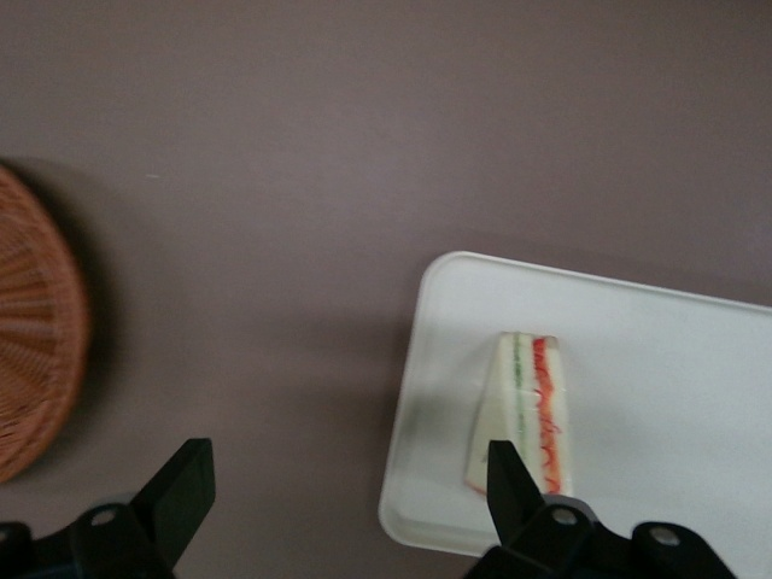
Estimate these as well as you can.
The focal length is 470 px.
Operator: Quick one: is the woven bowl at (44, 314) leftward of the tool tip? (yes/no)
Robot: yes
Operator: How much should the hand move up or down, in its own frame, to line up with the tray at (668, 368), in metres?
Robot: down 0.049 metres
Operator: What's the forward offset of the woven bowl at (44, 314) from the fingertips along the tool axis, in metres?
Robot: approx. 0.228 metres
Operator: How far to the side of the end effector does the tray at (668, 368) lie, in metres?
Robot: right 0.254 metres
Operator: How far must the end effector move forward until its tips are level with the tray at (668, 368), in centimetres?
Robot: approx. 23.0 centimetres
